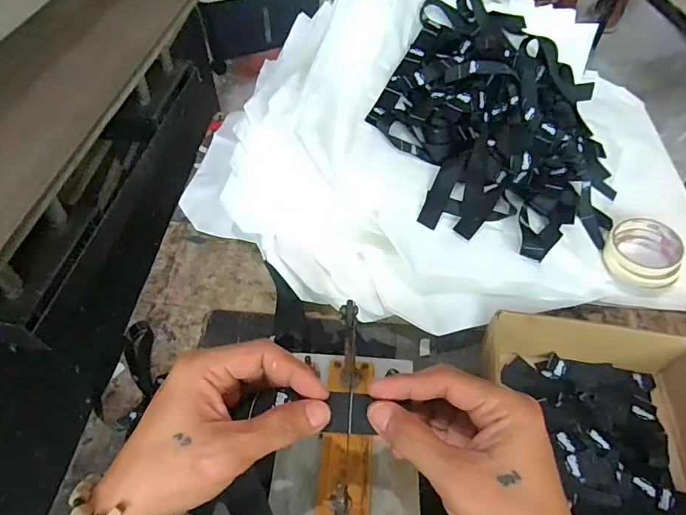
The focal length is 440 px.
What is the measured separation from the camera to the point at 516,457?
0.740ft

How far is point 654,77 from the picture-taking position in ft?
5.259

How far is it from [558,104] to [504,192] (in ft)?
0.733

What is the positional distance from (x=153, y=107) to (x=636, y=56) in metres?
1.751

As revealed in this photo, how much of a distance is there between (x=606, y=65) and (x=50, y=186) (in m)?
1.905

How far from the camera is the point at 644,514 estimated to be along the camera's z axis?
42.9 centimetres

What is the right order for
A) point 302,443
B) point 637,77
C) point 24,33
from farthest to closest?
1. point 637,77
2. point 24,33
3. point 302,443

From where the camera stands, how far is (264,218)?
0.598 metres

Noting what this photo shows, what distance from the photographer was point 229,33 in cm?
134.0

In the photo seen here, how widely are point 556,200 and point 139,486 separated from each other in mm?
543

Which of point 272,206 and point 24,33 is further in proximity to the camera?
point 24,33

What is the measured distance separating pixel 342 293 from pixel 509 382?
0.223m

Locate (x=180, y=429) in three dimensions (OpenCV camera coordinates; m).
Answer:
(-0.087, 0.092, 0.222)

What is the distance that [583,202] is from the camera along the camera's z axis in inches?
24.09

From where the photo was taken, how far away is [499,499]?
21.4 cm

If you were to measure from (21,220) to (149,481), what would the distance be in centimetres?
37.2

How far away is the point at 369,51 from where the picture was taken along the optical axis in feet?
2.156

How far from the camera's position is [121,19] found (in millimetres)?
748

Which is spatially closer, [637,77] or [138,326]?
[138,326]

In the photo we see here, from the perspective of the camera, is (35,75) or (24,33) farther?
(24,33)

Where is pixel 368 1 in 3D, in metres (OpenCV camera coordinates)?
(0.036, -0.384, 0.691)

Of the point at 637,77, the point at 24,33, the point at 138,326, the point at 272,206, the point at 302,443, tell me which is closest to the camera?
the point at 302,443

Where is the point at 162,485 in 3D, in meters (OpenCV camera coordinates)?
(-0.094, 0.118, 0.212)
